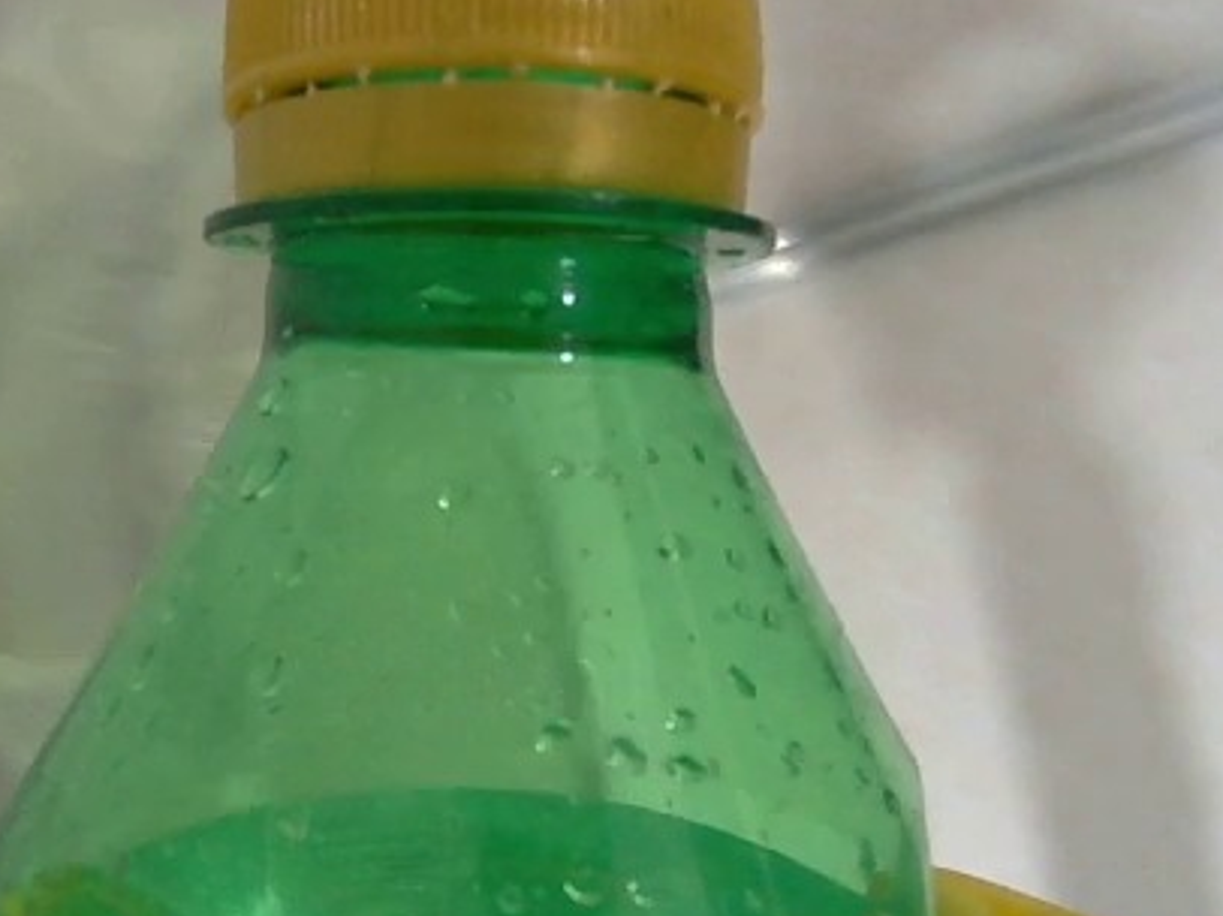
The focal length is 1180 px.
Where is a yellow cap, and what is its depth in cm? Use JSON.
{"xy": [450, 16], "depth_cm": 7.0}
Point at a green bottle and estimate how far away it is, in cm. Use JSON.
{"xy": [444, 911], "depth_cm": 6.0}
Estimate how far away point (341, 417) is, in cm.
7.3
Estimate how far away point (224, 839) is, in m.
0.063
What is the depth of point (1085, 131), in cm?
75.3
